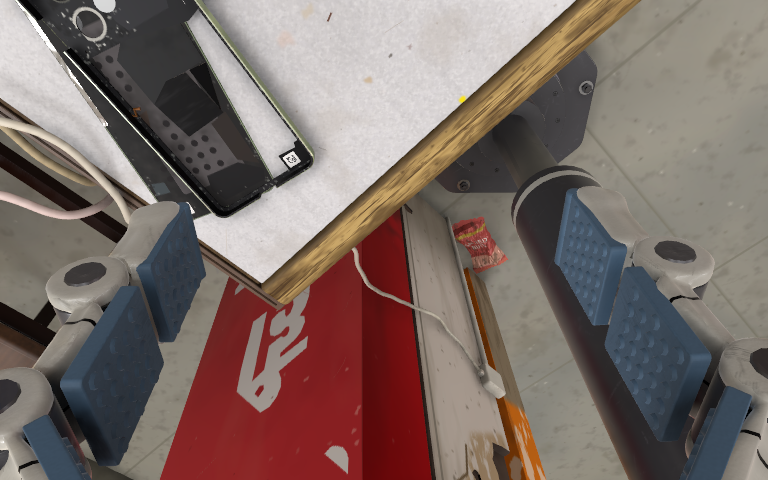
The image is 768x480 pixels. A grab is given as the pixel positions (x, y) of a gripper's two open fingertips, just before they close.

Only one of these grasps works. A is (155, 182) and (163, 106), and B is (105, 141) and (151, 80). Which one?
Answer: B

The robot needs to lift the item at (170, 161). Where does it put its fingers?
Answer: [[144, 161], [171, 127]]

